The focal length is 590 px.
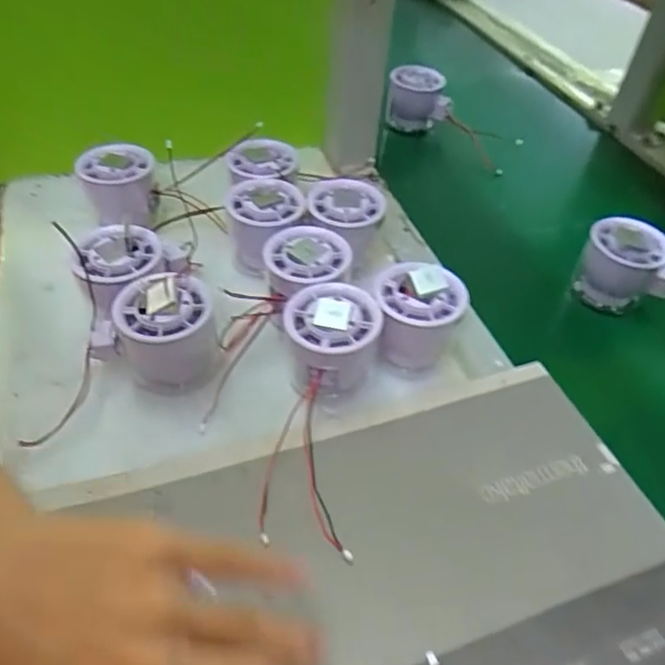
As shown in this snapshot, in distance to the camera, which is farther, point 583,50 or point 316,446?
point 583,50

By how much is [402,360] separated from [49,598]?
0.842 ft

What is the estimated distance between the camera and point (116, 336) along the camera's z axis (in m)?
0.366

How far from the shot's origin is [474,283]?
952 millimetres

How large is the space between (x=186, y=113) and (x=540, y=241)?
24.21 inches

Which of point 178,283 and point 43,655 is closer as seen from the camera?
point 43,655

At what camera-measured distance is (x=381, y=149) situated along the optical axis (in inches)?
29.07

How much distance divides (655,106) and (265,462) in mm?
625

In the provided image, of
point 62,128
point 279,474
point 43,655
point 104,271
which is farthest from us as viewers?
point 62,128

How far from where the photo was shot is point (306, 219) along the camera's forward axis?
0.422 m

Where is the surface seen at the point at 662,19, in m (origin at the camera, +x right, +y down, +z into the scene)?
(0.344, -0.326, 0.617)

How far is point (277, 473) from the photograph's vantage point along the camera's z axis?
334 mm

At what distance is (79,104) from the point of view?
0.408 meters

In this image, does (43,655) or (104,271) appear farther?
(104,271)

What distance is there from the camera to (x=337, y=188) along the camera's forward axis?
17.95 inches

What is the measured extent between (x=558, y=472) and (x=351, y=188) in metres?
0.250

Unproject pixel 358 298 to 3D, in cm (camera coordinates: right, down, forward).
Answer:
(1.6, -2.1, 36.6)

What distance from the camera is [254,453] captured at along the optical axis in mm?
344

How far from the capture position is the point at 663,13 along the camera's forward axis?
0.613m

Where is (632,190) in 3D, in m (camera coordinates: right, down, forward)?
(0.349, -0.165, 0.688)

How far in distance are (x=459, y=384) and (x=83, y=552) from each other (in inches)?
10.24

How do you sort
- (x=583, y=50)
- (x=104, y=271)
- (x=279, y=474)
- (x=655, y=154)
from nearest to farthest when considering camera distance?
1. (x=279, y=474)
2. (x=104, y=271)
3. (x=655, y=154)
4. (x=583, y=50)

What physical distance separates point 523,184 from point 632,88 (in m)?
0.154
